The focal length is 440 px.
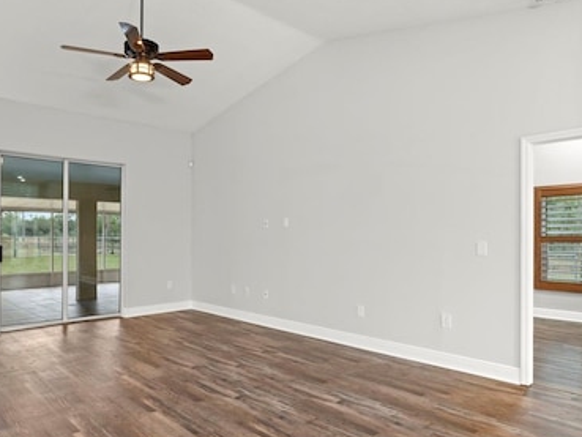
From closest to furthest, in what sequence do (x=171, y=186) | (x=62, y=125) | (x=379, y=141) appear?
1. (x=379, y=141)
2. (x=62, y=125)
3. (x=171, y=186)

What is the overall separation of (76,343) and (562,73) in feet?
18.8

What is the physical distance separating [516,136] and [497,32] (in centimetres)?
101

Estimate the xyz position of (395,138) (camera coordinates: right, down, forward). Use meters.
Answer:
(1.13, -0.89, 5.08)

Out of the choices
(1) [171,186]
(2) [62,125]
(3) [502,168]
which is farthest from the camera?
(1) [171,186]

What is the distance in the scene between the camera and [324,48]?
575 centimetres

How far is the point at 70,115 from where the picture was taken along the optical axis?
622 cm

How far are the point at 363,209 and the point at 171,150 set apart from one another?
150 inches

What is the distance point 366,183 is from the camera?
5295mm

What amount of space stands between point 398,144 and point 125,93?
380cm

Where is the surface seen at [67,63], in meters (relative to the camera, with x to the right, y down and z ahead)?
(-2.72, -1.87, 5.08)

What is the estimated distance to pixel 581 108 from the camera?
4007 mm

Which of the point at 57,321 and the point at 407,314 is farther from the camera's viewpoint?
the point at 57,321

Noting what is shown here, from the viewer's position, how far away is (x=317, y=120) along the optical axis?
5844mm

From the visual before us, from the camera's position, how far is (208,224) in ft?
24.2

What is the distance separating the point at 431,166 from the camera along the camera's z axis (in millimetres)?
4797

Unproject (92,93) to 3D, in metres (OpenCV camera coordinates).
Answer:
(-2.78, -1.72, 5.85)

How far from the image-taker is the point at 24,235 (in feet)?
19.2

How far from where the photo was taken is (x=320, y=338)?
220 inches

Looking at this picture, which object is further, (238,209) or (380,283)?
(238,209)

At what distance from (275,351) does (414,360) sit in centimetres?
151

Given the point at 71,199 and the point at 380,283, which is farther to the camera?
the point at 71,199

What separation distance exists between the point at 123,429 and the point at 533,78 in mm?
4494
